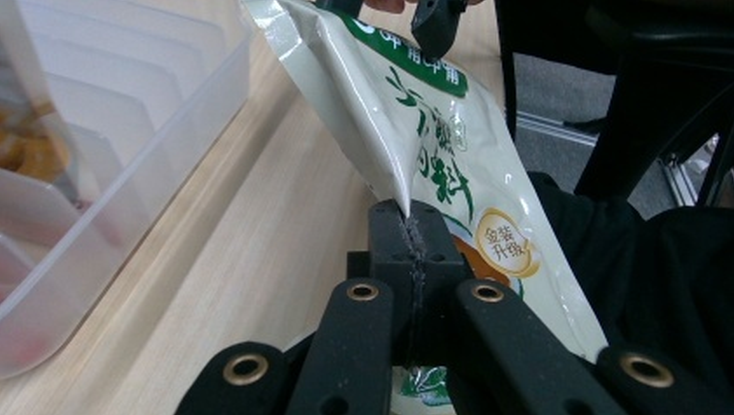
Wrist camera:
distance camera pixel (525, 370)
5.0 centimeters.
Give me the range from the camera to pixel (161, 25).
26.6 centimeters.
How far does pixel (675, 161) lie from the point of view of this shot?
113.3 centimeters.
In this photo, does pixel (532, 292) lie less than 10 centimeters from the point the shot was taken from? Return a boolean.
False
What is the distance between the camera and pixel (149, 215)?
18.8 centimeters.
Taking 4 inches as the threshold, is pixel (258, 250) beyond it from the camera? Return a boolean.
True
